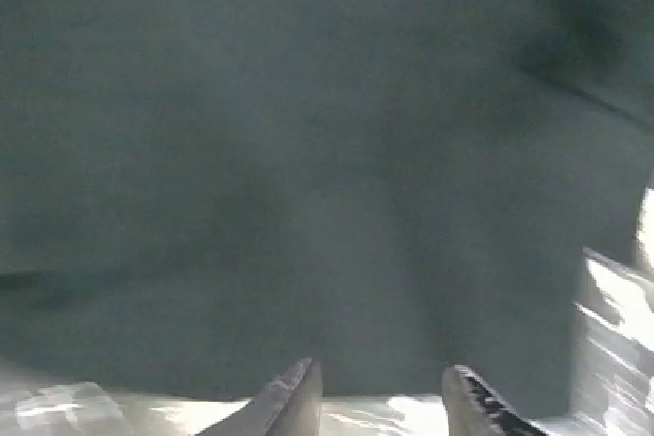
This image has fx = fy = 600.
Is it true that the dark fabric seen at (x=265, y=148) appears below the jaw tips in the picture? no
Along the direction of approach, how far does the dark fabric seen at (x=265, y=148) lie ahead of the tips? 17 centimetres
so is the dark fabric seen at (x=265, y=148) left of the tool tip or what yes
